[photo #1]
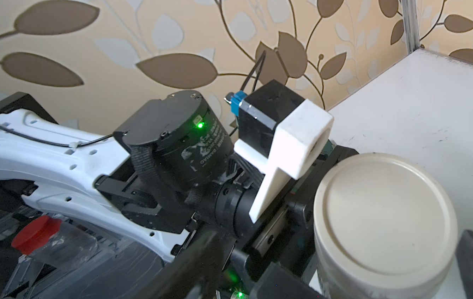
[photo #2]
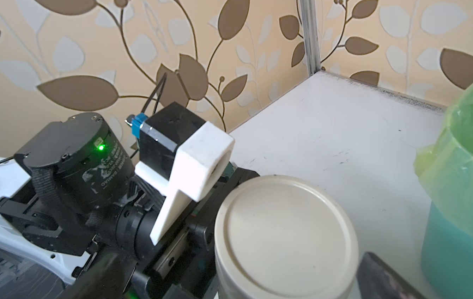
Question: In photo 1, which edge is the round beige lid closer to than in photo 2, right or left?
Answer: right

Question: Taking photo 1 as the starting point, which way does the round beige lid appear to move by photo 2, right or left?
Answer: left

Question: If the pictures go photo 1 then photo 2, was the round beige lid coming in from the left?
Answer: no

